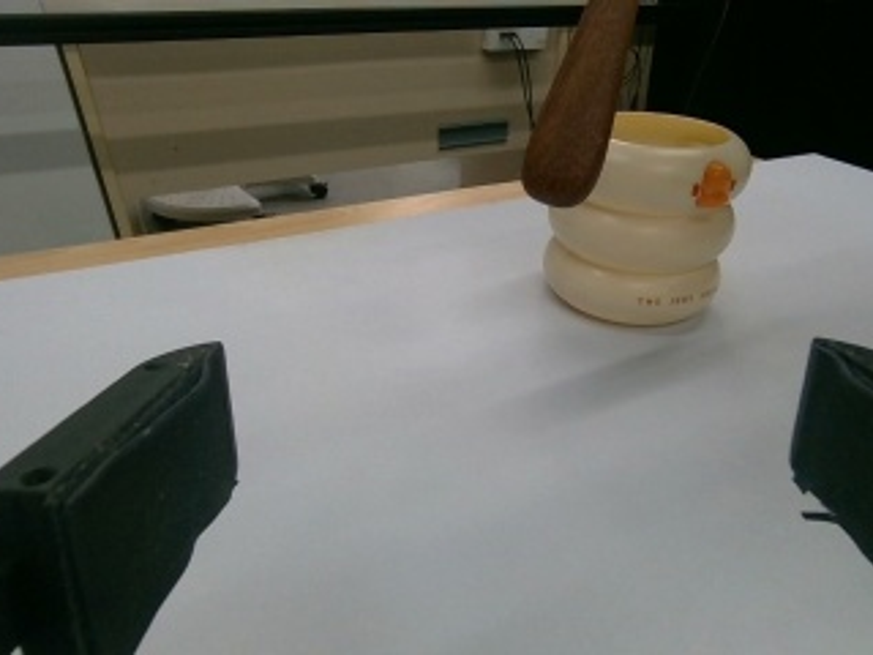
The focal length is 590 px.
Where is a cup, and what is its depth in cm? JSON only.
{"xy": [647, 225], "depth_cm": 29.9}
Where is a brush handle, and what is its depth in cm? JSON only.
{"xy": [576, 102], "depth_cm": 21.8}
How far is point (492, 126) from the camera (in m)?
1.585
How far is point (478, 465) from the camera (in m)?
0.241
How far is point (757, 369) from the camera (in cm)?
30.0
